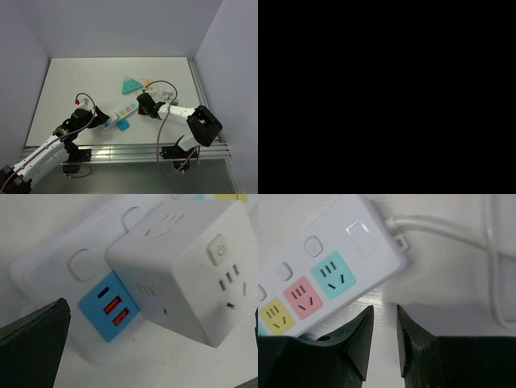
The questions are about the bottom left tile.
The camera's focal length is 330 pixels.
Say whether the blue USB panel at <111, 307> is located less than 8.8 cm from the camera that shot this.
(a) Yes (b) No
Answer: b
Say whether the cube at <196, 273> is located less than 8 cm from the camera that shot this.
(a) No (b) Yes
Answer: a
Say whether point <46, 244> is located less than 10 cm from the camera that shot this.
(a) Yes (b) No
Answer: b
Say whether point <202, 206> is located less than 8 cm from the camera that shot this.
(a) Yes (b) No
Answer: b
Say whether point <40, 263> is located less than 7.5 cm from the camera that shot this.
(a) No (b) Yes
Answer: a
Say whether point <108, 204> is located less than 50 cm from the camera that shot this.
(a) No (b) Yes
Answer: b
